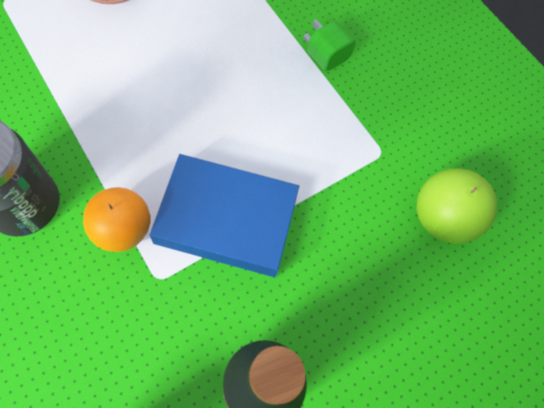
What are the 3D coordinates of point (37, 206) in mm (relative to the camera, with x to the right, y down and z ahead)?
(-230, 2, 492)

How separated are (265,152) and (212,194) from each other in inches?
3.73

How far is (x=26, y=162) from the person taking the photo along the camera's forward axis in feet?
1.473

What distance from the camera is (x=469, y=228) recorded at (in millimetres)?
513

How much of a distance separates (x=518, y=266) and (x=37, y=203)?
1.661 feet

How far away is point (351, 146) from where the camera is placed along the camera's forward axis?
603 millimetres

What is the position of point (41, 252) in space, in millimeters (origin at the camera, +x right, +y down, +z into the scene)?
(-240, 50, 523)

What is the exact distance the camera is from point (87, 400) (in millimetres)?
475

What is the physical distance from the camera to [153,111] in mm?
597

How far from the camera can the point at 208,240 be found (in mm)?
511

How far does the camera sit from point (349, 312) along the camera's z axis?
0.529 m

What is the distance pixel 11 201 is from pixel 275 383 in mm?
313

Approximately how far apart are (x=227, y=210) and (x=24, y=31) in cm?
35.7

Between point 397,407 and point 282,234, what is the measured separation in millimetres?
201

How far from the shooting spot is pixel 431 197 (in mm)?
524

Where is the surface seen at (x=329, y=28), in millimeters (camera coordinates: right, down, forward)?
(68, -210, 615)

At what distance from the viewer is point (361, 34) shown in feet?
2.191
